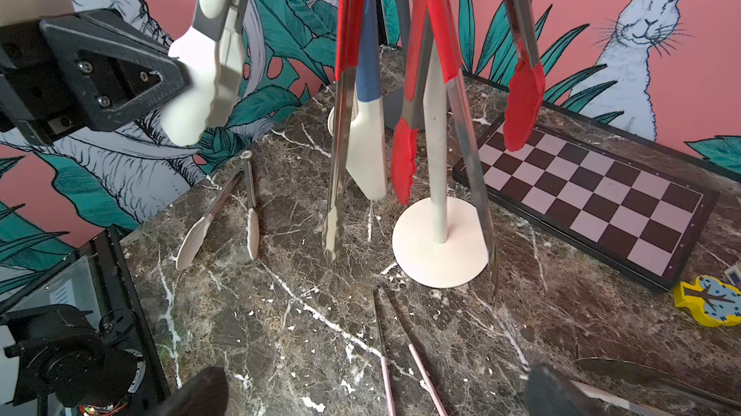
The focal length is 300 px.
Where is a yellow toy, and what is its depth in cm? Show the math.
Pixel: (717, 304)
Edge pixels: (701, 324), (721, 282)
Size in the image = sqrt((721 - 701)**2 + (324 - 282)**2) = 47 px
True size ~ 5.0 cm
Depth = focal length * true size / size in the image = 300 * 5.0 / 47 = 31.9 cm
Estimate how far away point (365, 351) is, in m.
0.376
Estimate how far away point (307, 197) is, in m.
0.531
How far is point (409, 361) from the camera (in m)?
0.361
